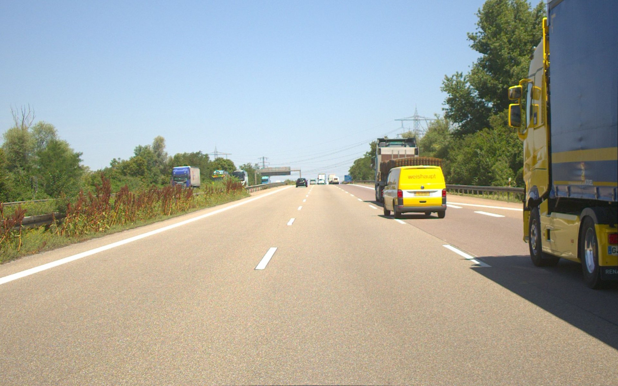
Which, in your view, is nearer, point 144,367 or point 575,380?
point 575,380

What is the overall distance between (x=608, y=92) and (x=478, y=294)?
297 cm

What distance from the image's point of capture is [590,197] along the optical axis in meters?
14.9

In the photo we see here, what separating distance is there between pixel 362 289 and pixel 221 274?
3258 millimetres

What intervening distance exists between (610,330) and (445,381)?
3078mm

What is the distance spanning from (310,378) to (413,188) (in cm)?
3058

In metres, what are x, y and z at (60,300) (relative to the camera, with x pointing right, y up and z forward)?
(-3.09, -1.40, 13.85)

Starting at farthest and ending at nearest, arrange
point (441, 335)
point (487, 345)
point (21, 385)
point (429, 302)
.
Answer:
point (429, 302) → point (441, 335) → point (487, 345) → point (21, 385)

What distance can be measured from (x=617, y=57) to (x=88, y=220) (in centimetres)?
1927

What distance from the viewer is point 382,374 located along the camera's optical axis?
838 cm

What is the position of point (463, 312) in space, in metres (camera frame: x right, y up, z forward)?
(1.71, -1.34, 12.08)

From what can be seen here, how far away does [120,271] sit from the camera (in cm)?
1810

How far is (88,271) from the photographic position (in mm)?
18087

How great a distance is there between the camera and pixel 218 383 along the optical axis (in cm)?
815

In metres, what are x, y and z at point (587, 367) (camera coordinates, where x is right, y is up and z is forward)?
(2.16, -1.37, 8.49)

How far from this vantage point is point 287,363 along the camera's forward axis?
8.90 metres

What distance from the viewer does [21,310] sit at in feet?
42.4

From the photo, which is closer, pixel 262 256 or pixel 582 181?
pixel 582 181

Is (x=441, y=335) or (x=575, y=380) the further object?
(x=441, y=335)

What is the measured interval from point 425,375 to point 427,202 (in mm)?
30470

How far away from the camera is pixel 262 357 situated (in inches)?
364

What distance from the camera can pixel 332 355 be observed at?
9.35 m

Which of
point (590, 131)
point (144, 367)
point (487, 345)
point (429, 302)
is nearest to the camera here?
point (144, 367)
